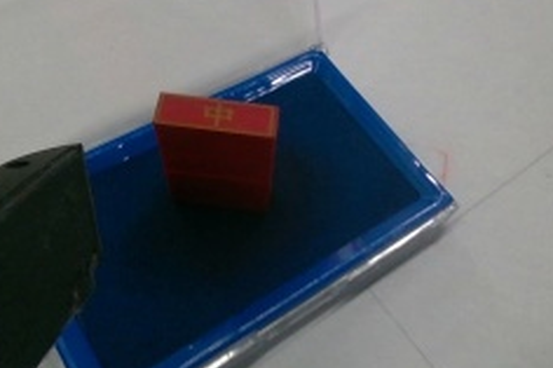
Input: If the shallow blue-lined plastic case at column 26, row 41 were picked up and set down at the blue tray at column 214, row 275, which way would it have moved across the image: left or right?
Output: Right.
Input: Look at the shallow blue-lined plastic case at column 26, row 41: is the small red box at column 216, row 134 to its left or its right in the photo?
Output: Right.
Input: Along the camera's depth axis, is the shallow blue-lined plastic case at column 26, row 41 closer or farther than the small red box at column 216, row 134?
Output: Farther.
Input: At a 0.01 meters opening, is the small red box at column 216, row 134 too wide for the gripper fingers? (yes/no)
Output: Yes.
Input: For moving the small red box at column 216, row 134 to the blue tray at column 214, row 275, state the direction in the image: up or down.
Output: Down.
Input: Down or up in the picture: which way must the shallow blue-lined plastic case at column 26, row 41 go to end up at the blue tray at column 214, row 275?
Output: Down.
